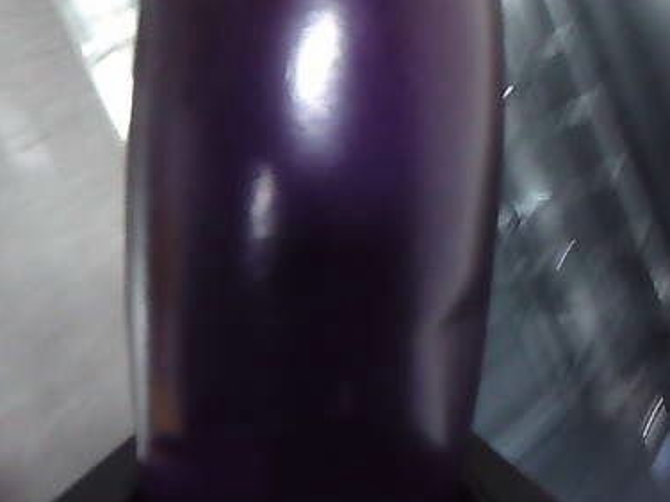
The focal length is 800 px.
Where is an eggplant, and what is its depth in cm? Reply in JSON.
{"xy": [314, 136], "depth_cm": 7.0}
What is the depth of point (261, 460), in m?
0.077
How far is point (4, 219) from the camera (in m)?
0.251
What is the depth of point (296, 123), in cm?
7.0
